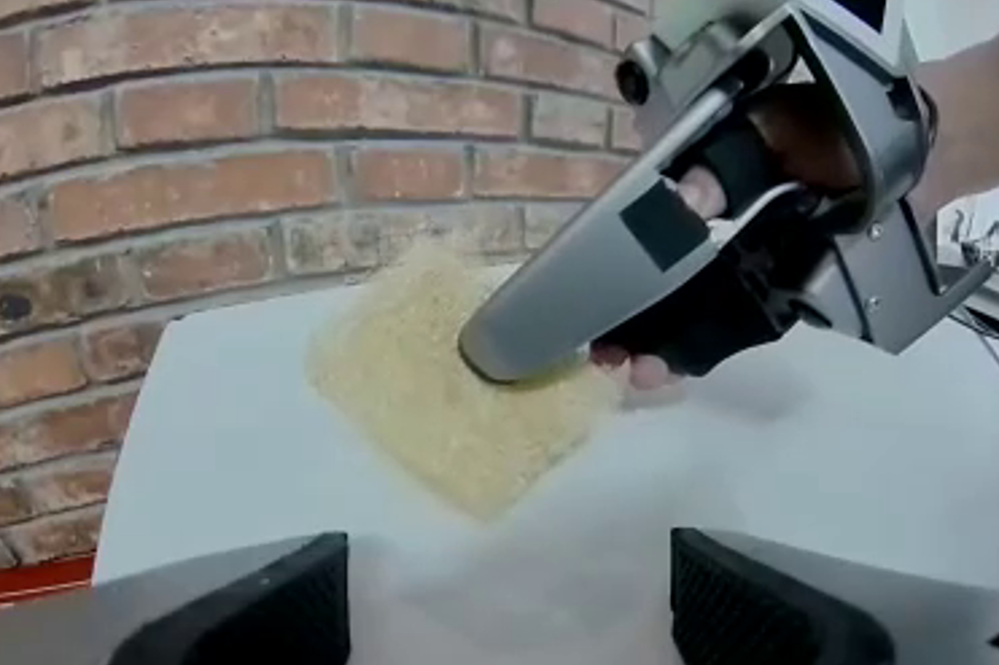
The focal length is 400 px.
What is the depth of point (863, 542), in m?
0.129
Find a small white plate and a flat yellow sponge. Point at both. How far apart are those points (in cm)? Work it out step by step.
Small white plate: at (518, 593), depth ~ 11.1 cm
Flat yellow sponge: at (426, 407), depth ~ 13.2 cm
Offset in the image plane ~ 6.2 cm
Depth offset = 13.2 - 11.1 = 2.1 cm
Straight-line distance = sqrt(offset in the image plane**2 + depth offset**2) = sqrt(6.2**2 + 2.1**2) = 6.5 cm
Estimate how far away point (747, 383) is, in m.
0.242
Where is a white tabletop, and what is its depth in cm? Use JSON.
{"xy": [224, 434], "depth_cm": 16.4}
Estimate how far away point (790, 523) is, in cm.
14.1
